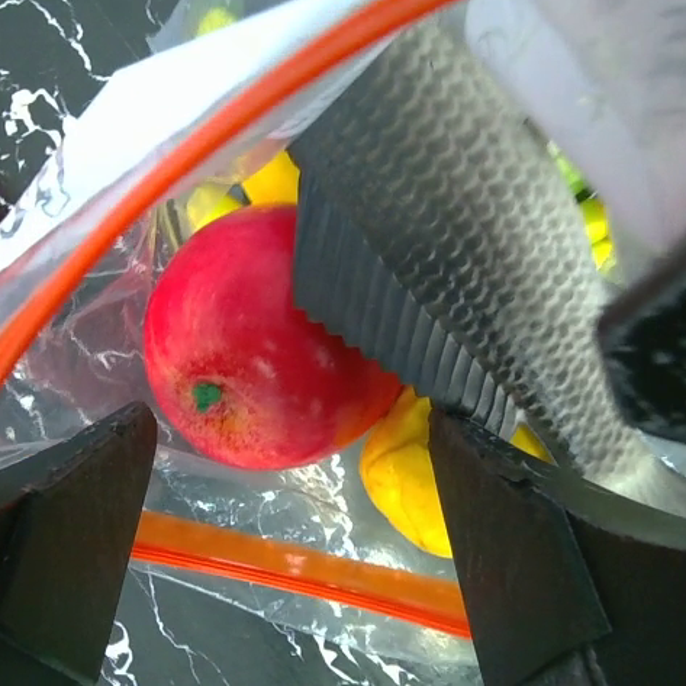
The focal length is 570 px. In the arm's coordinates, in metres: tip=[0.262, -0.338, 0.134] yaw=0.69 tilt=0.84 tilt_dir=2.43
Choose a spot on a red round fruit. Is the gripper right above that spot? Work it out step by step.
Red round fruit: at (264, 392)
Spot straight below the gripper: (290, 416)
Gap right in the picture ≈ -0.004 m
Gap up in the picture ≈ 0.008 m
Picture right, in the arm's axes = (cos(yaw), sin(yaw)) = (cos(0.69), sin(0.69)) = (0.771, 0.637)
Picture up, in the arm's axes = (-sin(yaw), cos(yaw)) = (-0.637, 0.771)
Move = gap right × picture right + gap up × picture up = -0.004 × (0.771, 0.637) + 0.008 × (-0.637, 0.771) = (-0.008, 0.004) m
Goal = tip + move = (0.262, -0.338) + (-0.008, 0.004) = (0.254, -0.334) m
Distance to move = √((-0.008)² + 0.004²) = 0.009 m
Lined up (within 0.02 m)? 0.009 < 0.02, so yes
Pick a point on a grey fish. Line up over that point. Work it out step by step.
Grey fish: at (432, 163)
Spot straight below the gripper: (290, 416)
Gap right in the picture ≈ 0.032 m
Gap up in the picture ≈ 0.053 m
Picture right, in the arm's axes = (cos(yaw), sin(yaw)) = (cos(0.69), sin(0.69)) = (0.771, 0.637)
Picture up, in the arm's axes = (-sin(yaw), cos(yaw)) = (-0.637, 0.771)
Move = gap right × picture right + gap up × picture up = 0.032 × (0.771, 0.637) + 0.053 × (-0.637, 0.771) = (-0.009, 0.061) m
Goal = tip + move = (0.262, -0.338) + (-0.009, 0.061) = (0.253, -0.277) m
Distance to move = √((-0.009)² + 0.061²) = 0.062 m
Lined up before moving (within 0.02 m)? 0.062 ≥ 0.02, so no
